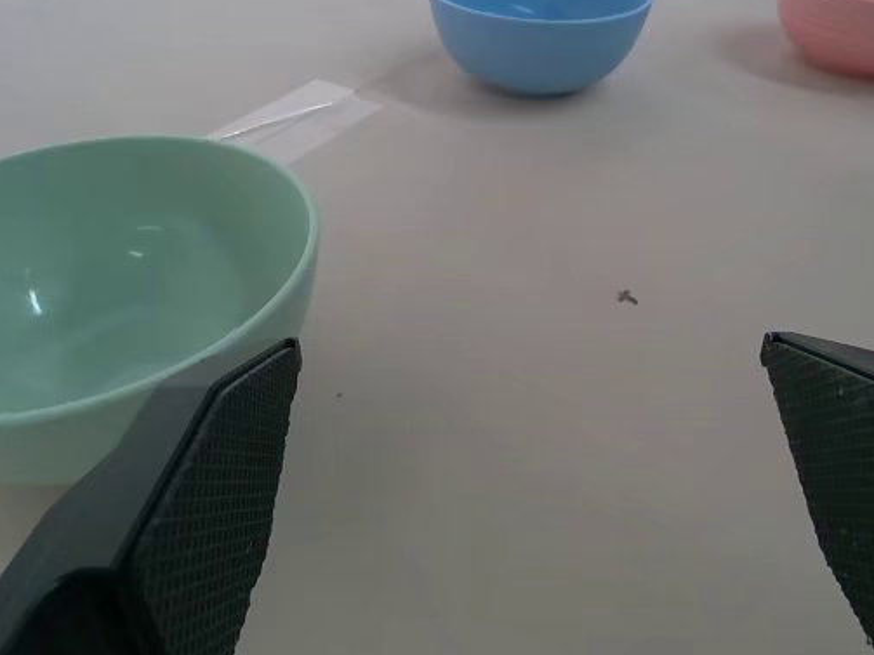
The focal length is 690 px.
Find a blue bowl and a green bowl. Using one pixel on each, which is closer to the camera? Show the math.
Blue bowl: at (581, 26), depth ≈ 36.0 cm
Green bowl: at (86, 270), depth ≈ 24.3 cm
Depths: 24.3 < 36.0
Answer: green bowl
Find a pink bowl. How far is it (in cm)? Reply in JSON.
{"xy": [871, 16], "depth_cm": 40.5}
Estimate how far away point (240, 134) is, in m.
0.373
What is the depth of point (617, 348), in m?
0.245
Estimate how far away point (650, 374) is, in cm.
23.5
